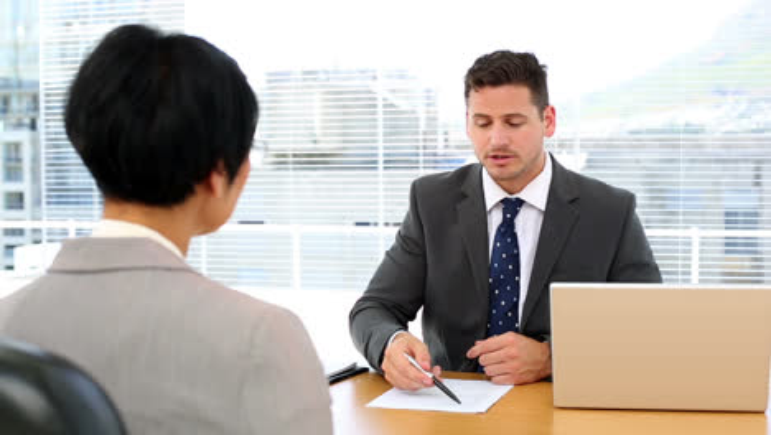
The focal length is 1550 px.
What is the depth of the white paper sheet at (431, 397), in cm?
275.1
